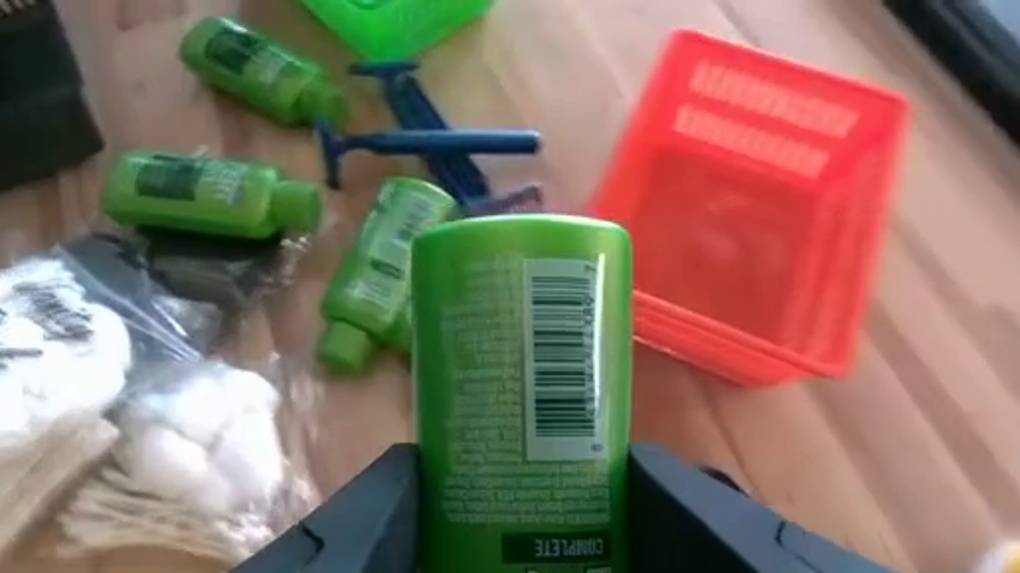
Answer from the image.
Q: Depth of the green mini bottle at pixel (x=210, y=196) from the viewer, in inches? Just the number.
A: 11.3
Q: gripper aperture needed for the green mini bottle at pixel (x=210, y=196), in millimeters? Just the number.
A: 36
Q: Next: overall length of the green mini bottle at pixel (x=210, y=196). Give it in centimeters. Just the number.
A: 10.0
